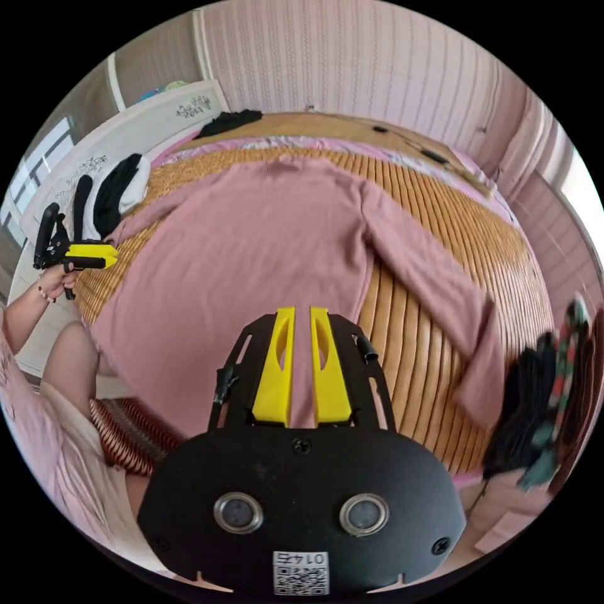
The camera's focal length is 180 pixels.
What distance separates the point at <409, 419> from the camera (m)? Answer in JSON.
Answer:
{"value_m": 0.179}
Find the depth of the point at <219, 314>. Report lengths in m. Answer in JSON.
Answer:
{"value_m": 0.238}
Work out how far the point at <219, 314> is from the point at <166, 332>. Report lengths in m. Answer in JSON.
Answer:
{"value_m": 0.103}
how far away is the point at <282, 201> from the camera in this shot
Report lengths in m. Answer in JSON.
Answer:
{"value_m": 0.337}
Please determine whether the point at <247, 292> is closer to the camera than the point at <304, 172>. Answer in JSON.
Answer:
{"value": true}
